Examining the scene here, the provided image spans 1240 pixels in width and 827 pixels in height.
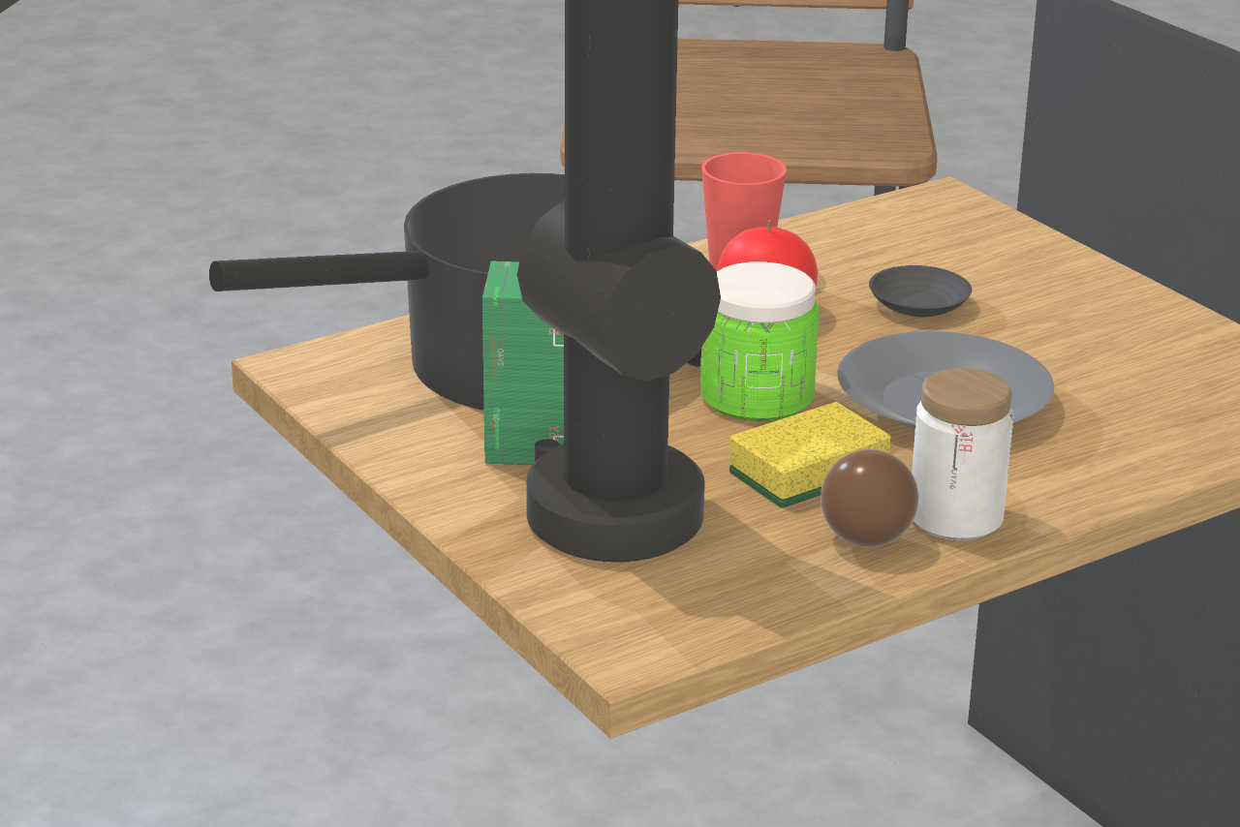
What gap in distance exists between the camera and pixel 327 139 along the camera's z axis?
4097mm

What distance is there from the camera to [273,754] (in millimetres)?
2565

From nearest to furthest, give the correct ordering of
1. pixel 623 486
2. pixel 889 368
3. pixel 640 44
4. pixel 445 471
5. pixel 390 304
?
pixel 640 44, pixel 623 486, pixel 445 471, pixel 889 368, pixel 390 304

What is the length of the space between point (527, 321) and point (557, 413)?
75 mm

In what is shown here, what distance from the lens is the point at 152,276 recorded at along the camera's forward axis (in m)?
3.610

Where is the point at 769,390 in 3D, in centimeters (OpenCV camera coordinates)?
(11.1, -1.7, 181.7)

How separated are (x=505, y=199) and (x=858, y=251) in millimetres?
335

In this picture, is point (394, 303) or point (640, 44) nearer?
point (640, 44)

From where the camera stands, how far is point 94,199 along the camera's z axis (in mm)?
3863

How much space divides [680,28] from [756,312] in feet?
9.520

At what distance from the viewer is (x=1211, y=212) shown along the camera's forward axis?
2.128m

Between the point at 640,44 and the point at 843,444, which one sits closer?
the point at 640,44

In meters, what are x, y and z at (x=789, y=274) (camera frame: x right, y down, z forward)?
(0.127, -0.104, 1.836)

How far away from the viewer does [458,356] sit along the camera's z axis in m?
1.834

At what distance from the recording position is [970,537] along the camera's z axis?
167.8cm

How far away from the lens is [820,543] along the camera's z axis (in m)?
1.679

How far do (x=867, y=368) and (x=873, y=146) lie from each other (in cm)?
102.0
